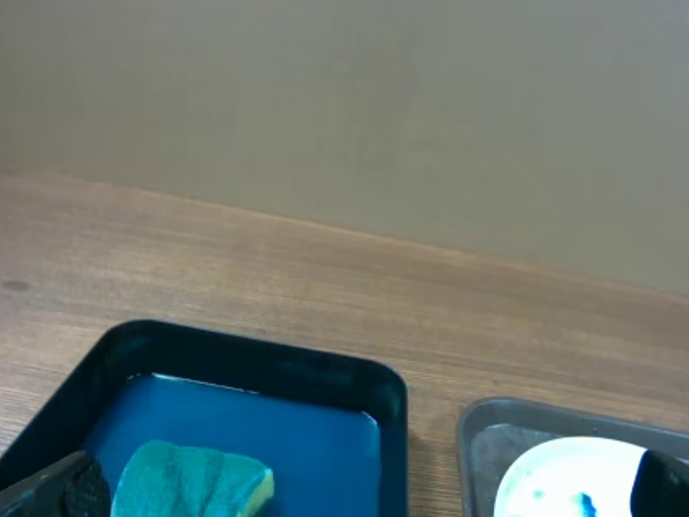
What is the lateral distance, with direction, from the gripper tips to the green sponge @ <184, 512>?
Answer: Left by 8.2 centimetres
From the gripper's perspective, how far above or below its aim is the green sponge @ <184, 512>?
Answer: Down by 11.5 centimetres
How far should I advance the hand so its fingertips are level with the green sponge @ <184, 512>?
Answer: 9.3 centimetres
